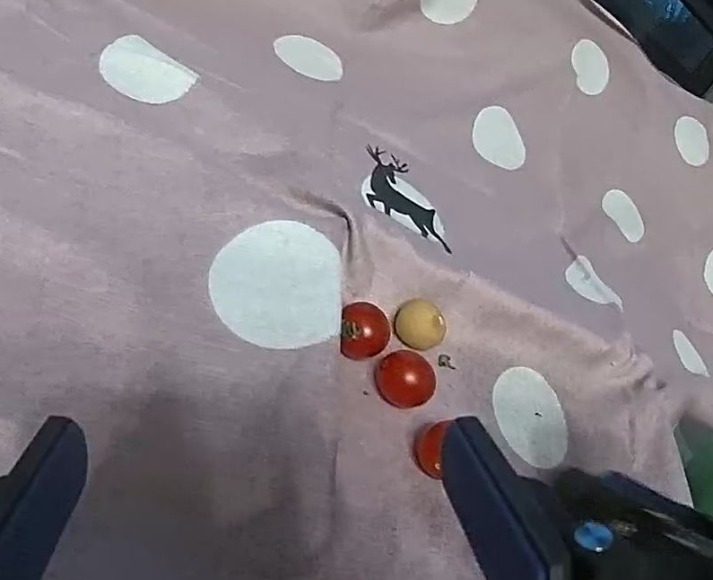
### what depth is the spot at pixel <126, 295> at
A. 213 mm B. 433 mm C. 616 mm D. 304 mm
A

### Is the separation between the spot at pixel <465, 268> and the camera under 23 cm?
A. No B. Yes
A

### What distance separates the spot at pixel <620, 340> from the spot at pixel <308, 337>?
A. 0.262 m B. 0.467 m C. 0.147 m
A

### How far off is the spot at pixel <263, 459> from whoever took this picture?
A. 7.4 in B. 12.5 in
A

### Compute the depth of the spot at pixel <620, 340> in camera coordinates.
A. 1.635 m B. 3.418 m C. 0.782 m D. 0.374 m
D

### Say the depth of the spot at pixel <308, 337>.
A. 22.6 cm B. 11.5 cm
A

